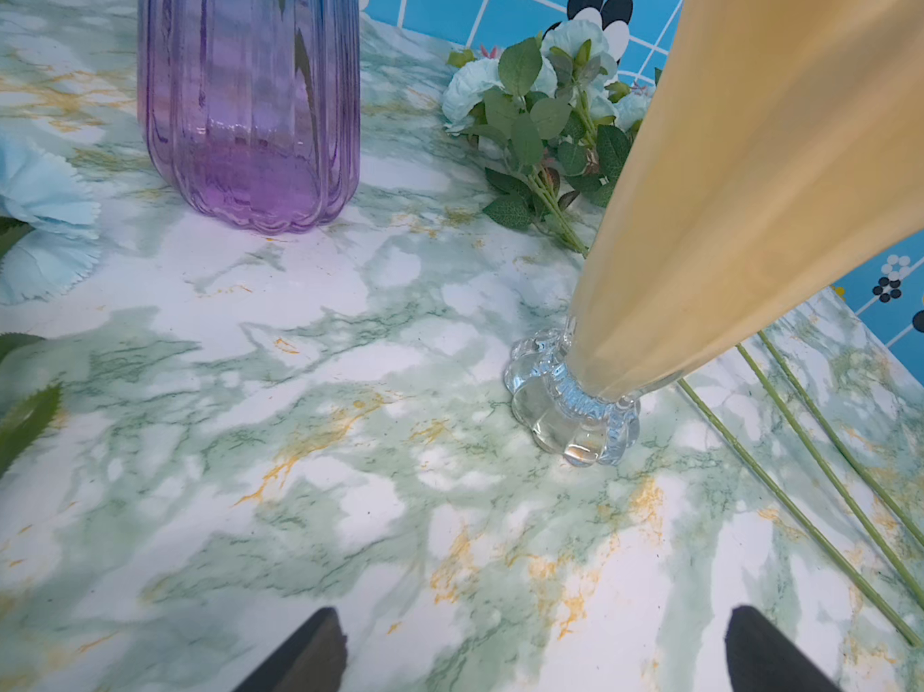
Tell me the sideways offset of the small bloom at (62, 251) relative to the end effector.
Left 0.199 m
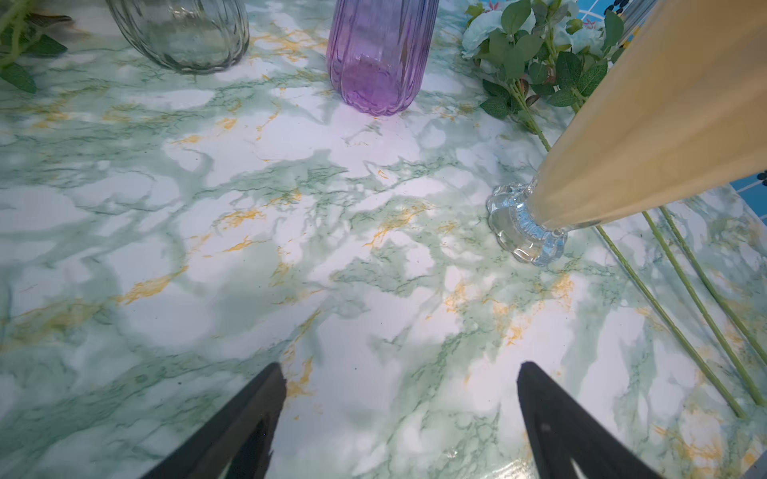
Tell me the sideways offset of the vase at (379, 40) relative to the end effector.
Left 0.016 m
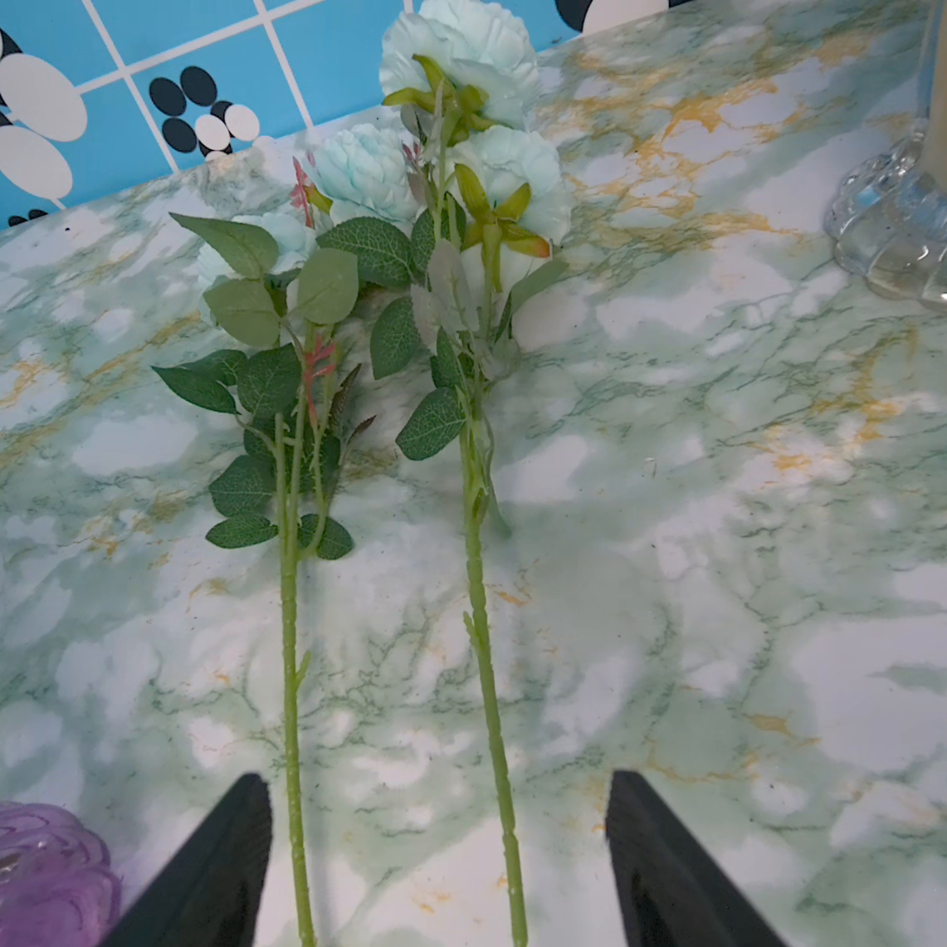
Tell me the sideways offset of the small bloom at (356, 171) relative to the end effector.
Left 0.037 m
